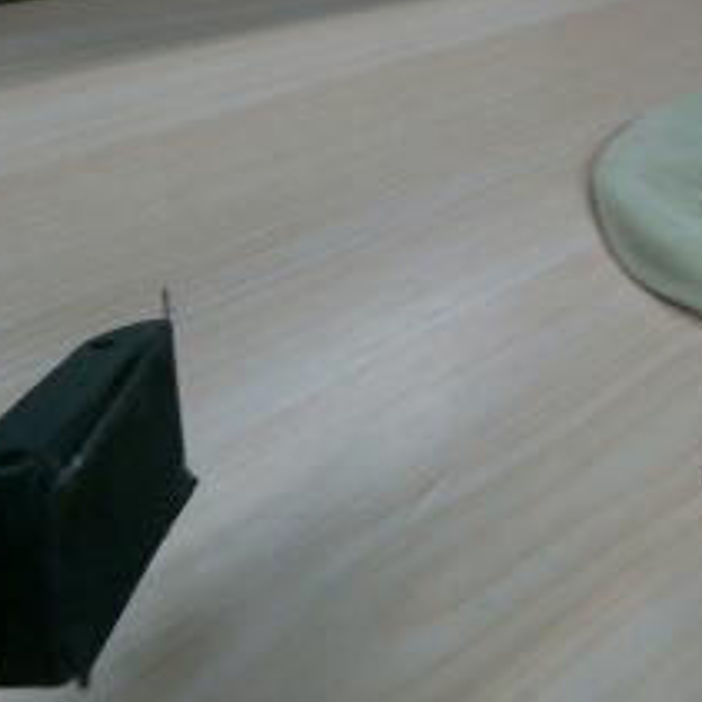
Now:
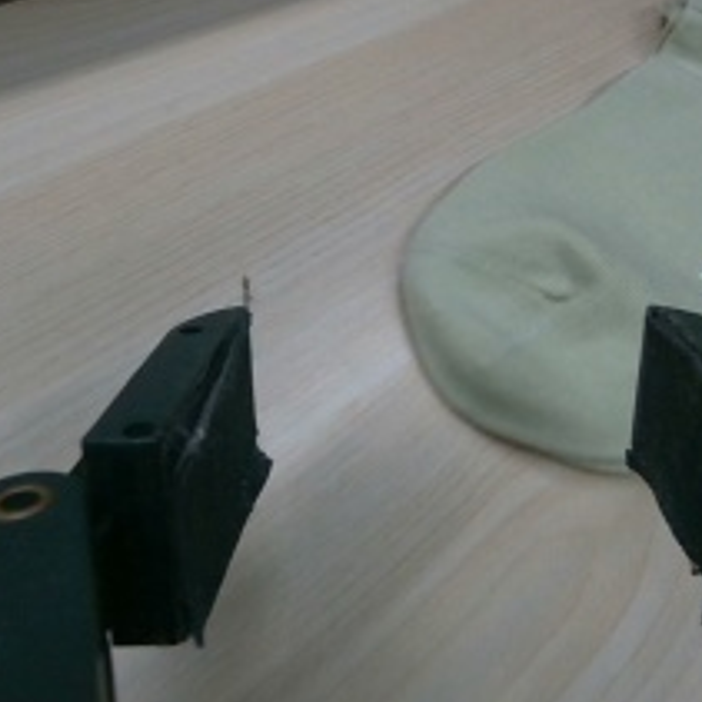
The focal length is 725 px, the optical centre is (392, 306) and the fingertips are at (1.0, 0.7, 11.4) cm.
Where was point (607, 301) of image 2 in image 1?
out of view
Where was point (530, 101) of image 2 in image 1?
[683, 73]
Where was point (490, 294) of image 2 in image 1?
[664, 198]
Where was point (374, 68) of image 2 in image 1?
[558, 36]
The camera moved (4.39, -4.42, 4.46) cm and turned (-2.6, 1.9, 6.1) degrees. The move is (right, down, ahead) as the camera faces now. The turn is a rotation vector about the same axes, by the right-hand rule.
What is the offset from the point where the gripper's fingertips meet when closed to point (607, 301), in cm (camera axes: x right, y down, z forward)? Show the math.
Same point in image 1: out of view, so can't triangulate
Depth ≈ 16.6 cm
Right of the camera = (x - centre x) × depth / focal length = (607 - 392) × 16.6 / 725 = 4.9 cm
Down from the camera = (y - centre y) × depth / focal length = (301 - 306) × 16.6 / 725 = -0.1 cm
Offset = (right, down, depth) - fingertips = (4.9, -0.1, 16.6) - (1.0, 0.7, 11.4) = (3.9, -0.8, 5.2) cm
Would the fingertips close on that exact spot? no
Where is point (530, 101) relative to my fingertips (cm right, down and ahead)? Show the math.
Same point in image 1: (683, 73)
Lens distortion: small
Without the rotation = (683, 73) rotated by (2.6, -1.9, -6.1) degrees = (632, 11)
Shift in x = 632 - 530 = 102 px
Pixels from centre = 632 - 392 = 240 px
Depth = (focal length × move right - pixels from centre × move ahead) / shift = (725 × 4.39 - 240 × 4.46) / 102 = (3182.75 - 1070.4) / 102 = 2112.35 / 102 = 20.7 cm
Right of the camera = (x - centre x) × depth / focal length = (530 - 392) × 20.7 / 725 = 3.9 cm
Down from the camera = (y - centre y) × depth / focal length = (101 - 306) × 20.7 / 725 = -5.9 cm
Offset = (right, down, depth) - fingertips = (3.9, -5.9, 20.7) - (1.0, 0.7, 11.4) = (2.9, -6.6, 9.3) cm
Would the fingertips close on that exact spot? no
